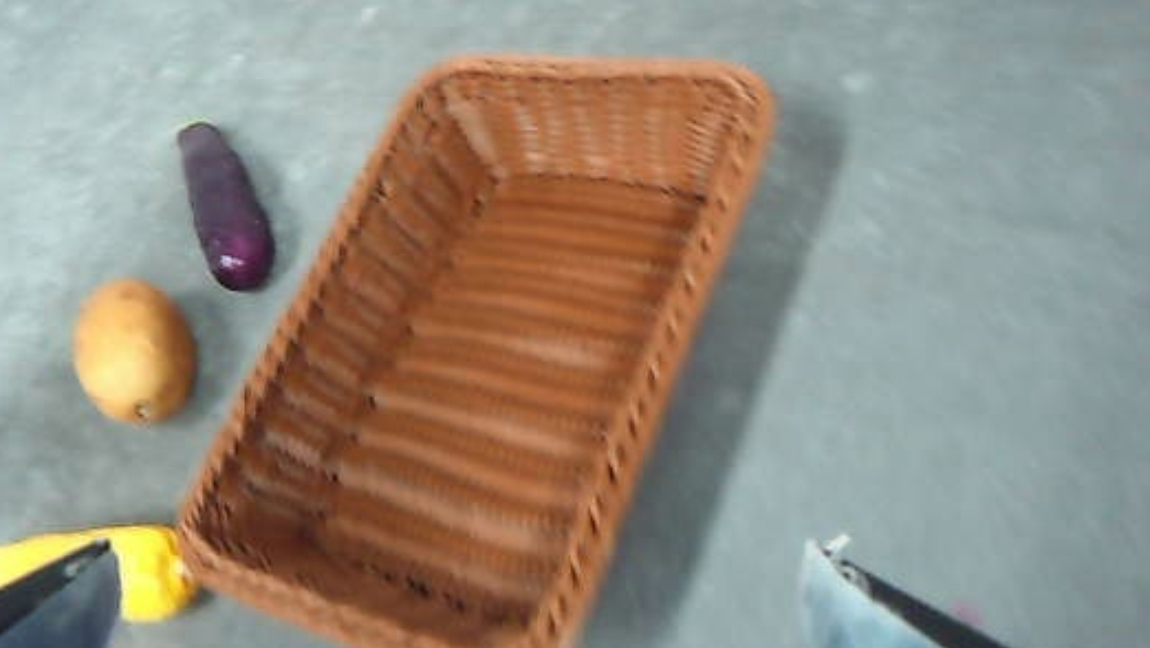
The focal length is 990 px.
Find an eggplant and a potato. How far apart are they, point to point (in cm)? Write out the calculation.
Eggplant: pixel (230, 219), depth ≈ 54.9 cm
Potato: pixel (137, 355), depth ≈ 50.2 cm
Offset in the image plane ≈ 8.4 cm
Depth offset = 54.9 − 50.2 = 4.7 cm
Straight-line distance = √(offset in the image plane² + depth offset²) = √(8.4² + 4.7²) = 9.6 cm
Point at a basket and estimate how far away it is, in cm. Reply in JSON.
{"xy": [415, 483], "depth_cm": 45.4}
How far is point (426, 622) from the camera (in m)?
0.384
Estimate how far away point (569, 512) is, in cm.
42.0
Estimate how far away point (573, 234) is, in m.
0.492
